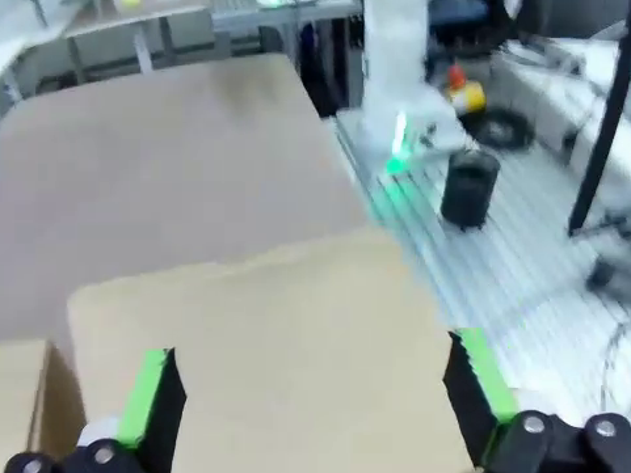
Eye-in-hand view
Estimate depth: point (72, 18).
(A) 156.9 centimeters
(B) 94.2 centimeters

(A) 156.9 centimeters

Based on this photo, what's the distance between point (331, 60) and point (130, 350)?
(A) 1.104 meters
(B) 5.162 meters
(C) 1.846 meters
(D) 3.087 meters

(C) 1.846 meters

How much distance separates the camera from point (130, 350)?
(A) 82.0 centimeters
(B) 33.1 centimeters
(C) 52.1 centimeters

(B) 33.1 centimeters

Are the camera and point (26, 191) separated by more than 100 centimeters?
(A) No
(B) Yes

(A) No

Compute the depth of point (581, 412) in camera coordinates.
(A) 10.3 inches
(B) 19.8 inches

(B) 19.8 inches

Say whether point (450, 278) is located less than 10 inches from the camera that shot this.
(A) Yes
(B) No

(B) No

